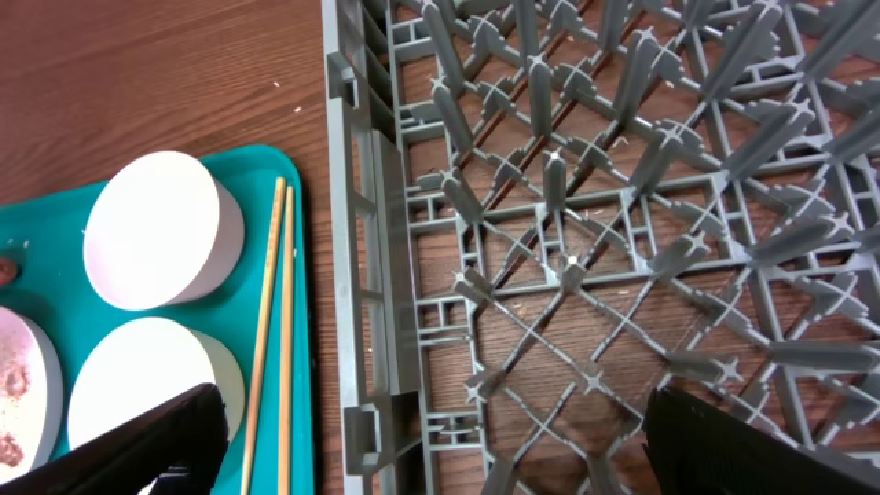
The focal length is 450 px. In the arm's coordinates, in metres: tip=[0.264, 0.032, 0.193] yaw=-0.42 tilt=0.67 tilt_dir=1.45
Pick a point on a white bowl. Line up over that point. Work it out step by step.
White bowl: pixel (162, 241)
Spot straight below the gripper: (508, 363)
Error right in the image ≈ -0.269 m
Error up in the image ≈ 0.089 m
Image right, in the arm's axes = (cos(yaw), sin(yaw)) = (cos(-0.42), sin(-0.42)) = (0.913, -0.408)
Image up, in the arm's axes = (-sin(yaw), cos(yaw)) = (0.408, 0.913)
Move = error right * image right + error up * image up = -0.269 * (0.913, -0.408) + 0.089 * (0.408, 0.913) = (-0.209, 0.191) m
Target = tip + move = (0.264, 0.032) + (-0.209, 0.191) = (0.055, 0.223) m
Length of the move = sqrt((-0.209)^2 + 0.191^2) = 0.283 m
Lined up before the move (within 0.02 m)? 0.283 >= 0.02, so no
